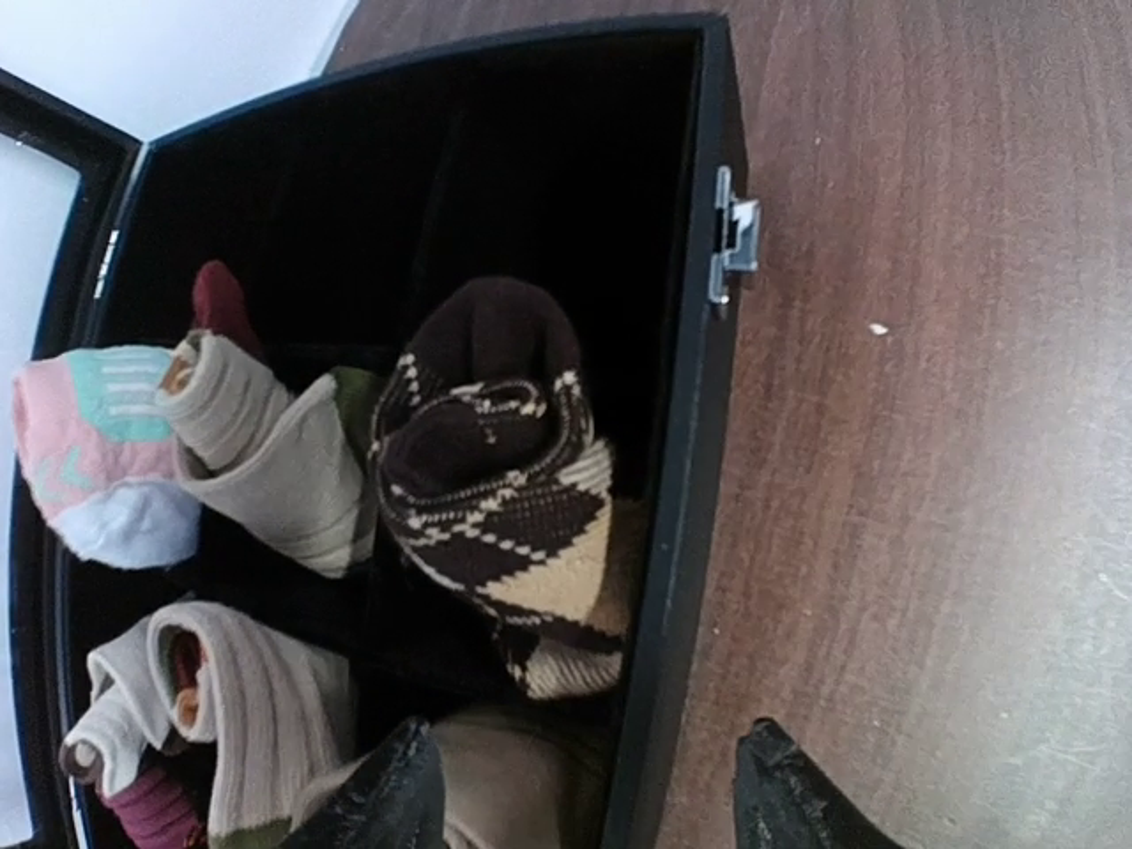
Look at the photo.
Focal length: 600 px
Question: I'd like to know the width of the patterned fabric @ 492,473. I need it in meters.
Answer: 0.047 meters

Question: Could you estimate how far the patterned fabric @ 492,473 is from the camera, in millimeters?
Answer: 117 millimeters

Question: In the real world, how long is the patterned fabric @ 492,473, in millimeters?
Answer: 97 millimeters

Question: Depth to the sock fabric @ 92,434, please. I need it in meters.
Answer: 0.136 meters

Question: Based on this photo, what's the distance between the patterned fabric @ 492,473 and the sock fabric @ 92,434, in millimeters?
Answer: 130 millimeters

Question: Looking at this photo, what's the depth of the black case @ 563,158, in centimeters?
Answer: 16.5 centimeters

